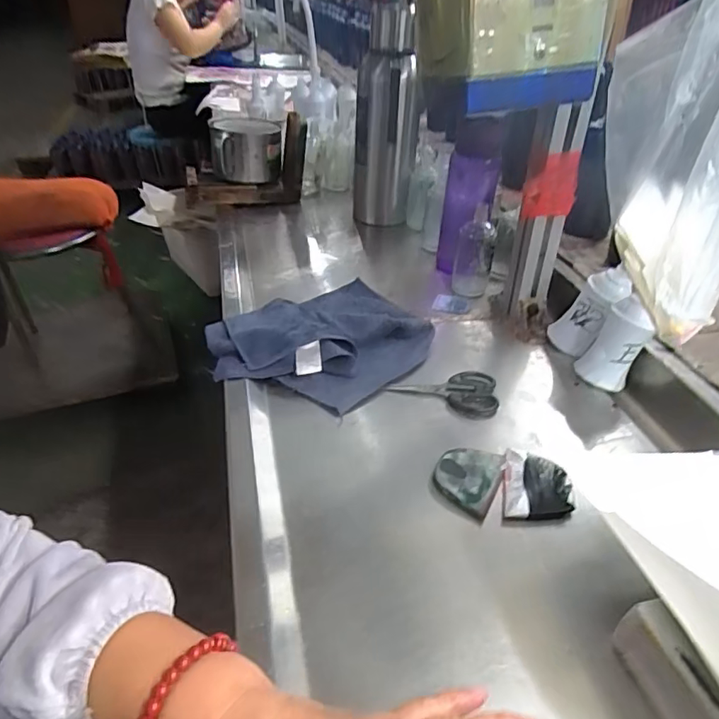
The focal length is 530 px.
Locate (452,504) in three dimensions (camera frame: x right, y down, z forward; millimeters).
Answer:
(82, 131, 462)

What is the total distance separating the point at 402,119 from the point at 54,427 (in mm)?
1372

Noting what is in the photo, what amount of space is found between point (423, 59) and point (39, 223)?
1360 millimetres

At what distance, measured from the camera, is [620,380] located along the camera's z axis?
0.623 metres

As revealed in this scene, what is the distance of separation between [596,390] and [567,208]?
0.716 feet

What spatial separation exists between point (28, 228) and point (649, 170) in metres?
1.622

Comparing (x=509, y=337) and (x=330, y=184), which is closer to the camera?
(x=509, y=337)

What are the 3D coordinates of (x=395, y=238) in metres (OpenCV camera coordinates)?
(0.064, -0.211, 0.988)

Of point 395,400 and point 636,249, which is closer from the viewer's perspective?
point 636,249

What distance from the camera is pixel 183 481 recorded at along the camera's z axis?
121.5cm

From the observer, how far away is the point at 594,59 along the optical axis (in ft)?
1.761

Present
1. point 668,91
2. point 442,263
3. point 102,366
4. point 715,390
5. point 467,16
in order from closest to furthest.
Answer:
point 668,91 → point 467,16 → point 715,390 → point 442,263 → point 102,366

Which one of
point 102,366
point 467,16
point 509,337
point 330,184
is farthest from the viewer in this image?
point 102,366

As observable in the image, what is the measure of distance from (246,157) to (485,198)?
499 millimetres

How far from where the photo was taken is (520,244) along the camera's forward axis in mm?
685

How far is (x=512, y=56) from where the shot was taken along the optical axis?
52.1 centimetres

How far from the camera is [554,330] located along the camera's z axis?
26.89 inches

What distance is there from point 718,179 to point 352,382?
0.372 meters

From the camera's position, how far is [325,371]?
0.607 metres

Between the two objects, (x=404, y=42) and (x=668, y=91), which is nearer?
(x=668, y=91)

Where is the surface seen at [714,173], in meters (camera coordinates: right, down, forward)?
(0.230, -0.118, 0.360)

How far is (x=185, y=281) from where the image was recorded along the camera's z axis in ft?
7.472

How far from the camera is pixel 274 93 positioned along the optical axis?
1.608m
